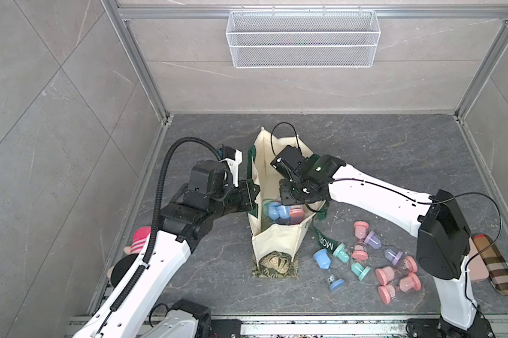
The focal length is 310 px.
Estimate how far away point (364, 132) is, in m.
1.178
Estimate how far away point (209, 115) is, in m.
1.232
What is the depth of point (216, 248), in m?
0.895
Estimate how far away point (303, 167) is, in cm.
67.0
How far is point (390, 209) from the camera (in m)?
0.534
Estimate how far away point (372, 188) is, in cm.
56.1
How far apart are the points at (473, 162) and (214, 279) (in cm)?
94.0
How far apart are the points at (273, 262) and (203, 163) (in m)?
0.387
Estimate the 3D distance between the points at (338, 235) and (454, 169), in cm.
48.4
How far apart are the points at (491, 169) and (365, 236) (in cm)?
57.9
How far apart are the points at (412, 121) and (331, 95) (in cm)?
33.2
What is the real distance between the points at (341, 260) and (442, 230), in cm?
42.7
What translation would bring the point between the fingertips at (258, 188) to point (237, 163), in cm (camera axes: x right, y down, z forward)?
-4.0, -6.9, -7.7
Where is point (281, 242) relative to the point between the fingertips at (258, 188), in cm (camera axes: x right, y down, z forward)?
5.8, 13.0, -1.9
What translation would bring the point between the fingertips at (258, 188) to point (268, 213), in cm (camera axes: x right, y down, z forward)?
1.3, 9.0, 11.9
